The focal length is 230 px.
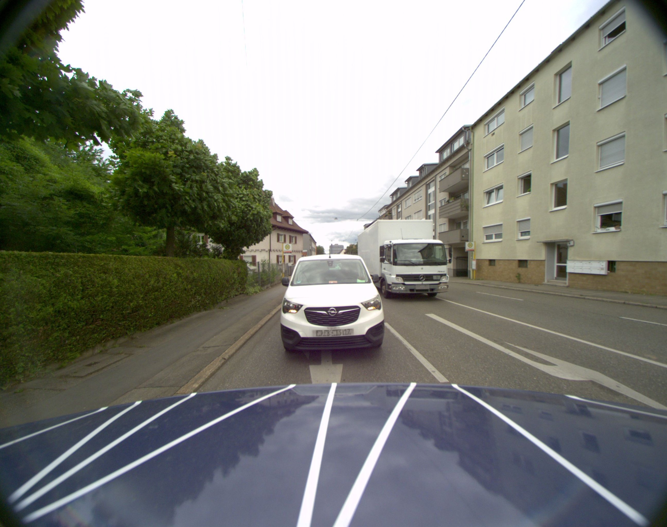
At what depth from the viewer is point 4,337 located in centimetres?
268

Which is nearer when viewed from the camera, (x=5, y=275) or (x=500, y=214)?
(x=5, y=275)

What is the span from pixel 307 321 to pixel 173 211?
14.1 ft

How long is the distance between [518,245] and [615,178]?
5989mm

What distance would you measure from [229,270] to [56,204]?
20.6ft

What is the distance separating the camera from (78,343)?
3.52m

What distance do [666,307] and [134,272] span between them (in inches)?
614

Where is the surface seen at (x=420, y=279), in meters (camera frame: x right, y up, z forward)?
(3.55, -0.57, 9.66)

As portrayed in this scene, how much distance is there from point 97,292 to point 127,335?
109 centimetres

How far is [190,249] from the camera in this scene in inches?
449

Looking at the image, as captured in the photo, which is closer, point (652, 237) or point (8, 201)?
point (8, 201)

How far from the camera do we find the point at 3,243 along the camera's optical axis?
8090mm

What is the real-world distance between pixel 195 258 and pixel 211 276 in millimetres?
4111

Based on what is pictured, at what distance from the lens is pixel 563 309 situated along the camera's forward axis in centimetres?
808

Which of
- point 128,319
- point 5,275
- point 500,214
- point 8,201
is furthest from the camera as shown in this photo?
point 500,214

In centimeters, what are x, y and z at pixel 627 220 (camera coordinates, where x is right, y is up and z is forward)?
(1262, 196, 1009)

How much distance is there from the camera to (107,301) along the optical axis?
152 inches

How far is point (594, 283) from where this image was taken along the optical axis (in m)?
11.4

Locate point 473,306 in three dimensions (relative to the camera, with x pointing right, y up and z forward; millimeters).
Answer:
(5008, -1476, 8481)

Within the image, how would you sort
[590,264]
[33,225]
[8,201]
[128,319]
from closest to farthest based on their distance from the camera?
[128,319] → [8,201] → [33,225] → [590,264]

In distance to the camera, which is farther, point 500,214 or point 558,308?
point 500,214

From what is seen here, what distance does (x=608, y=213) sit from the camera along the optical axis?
10865mm

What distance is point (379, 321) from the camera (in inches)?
147
